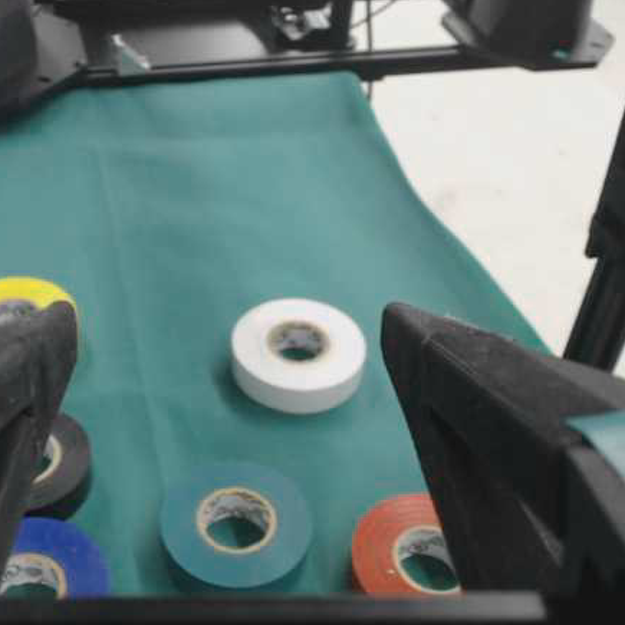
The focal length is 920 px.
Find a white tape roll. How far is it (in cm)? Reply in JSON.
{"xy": [299, 351], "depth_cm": 54.5}
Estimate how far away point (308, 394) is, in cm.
49.3
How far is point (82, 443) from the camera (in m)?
0.456
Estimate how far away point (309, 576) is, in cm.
42.2
